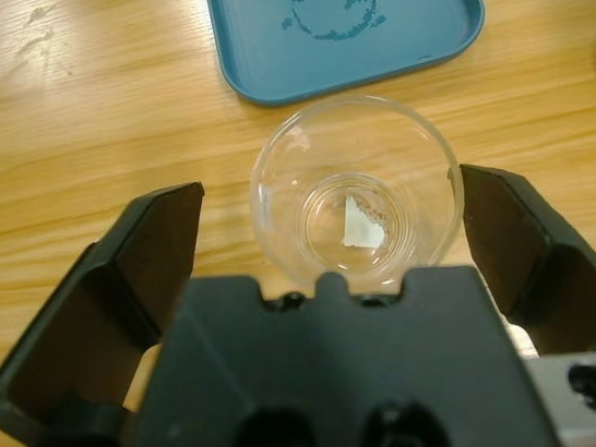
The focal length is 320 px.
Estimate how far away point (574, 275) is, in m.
0.07
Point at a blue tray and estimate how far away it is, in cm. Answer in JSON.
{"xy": [323, 8], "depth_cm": 22.1}
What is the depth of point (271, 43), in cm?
21.8
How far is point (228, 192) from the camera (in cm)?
19.9
